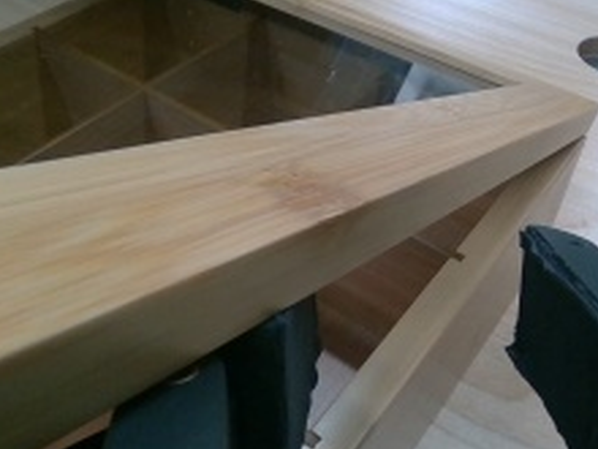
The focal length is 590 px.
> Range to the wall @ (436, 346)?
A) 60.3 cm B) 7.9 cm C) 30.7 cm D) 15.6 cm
D
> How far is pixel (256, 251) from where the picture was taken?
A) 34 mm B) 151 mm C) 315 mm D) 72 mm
D
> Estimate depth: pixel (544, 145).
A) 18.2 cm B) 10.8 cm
A
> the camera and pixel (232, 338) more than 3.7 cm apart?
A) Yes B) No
A
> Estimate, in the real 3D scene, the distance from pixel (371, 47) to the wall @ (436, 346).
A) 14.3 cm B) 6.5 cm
A
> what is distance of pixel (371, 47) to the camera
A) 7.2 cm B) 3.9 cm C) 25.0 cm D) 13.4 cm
C
